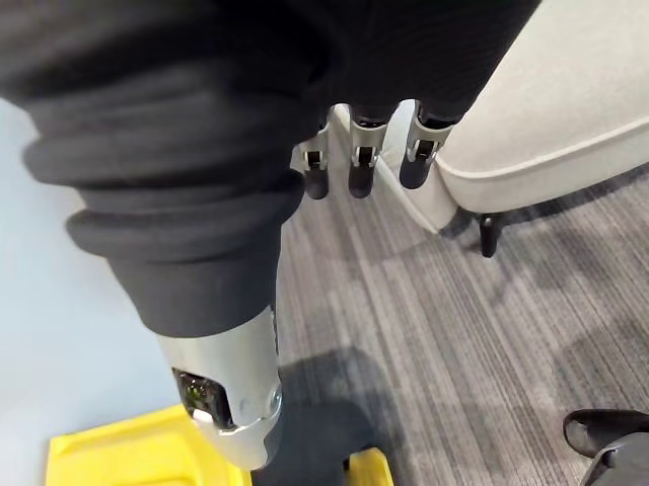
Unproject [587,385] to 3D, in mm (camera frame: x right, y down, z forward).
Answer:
(440, 214, 490)

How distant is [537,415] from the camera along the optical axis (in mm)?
508

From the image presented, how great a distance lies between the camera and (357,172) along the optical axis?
7.03 inches

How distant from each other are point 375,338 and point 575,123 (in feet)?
1.728

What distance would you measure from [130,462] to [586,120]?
602mm

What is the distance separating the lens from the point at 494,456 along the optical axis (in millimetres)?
520

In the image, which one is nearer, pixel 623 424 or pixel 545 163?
pixel 545 163

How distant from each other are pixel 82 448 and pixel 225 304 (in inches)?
20.71

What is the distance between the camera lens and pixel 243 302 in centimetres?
6.2

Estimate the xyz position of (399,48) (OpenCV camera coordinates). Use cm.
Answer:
(1.6, -3.9, 5.8)

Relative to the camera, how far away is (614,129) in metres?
0.272

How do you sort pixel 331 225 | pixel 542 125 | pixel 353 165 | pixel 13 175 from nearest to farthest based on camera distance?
1. pixel 353 165
2. pixel 542 125
3. pixel 13 175
4. pixel 331 225

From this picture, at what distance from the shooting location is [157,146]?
43 mm

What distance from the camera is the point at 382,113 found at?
116 millimetres

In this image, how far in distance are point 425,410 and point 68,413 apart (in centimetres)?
61.9

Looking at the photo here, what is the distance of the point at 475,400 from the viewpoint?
1.834 ft

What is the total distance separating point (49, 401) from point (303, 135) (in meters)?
0.634

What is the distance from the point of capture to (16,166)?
591 millimetres

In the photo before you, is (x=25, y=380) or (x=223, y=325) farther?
(x=25, y=380)

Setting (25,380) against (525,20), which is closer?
(525,20)

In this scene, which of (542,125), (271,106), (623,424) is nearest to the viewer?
(271,106)

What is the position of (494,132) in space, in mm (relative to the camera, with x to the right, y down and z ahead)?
(180, -123, 309)

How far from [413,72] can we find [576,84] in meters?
0.323
